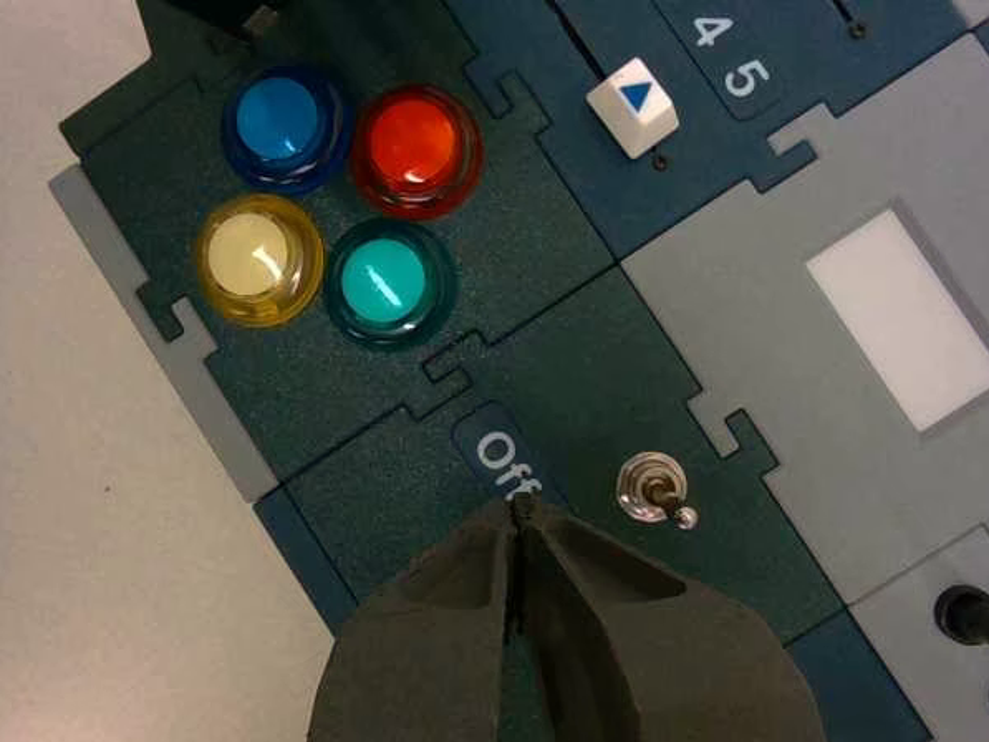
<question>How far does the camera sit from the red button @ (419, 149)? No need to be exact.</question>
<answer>16 cm.</answer>
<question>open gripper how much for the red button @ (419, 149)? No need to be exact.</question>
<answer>3 cm.</answer>
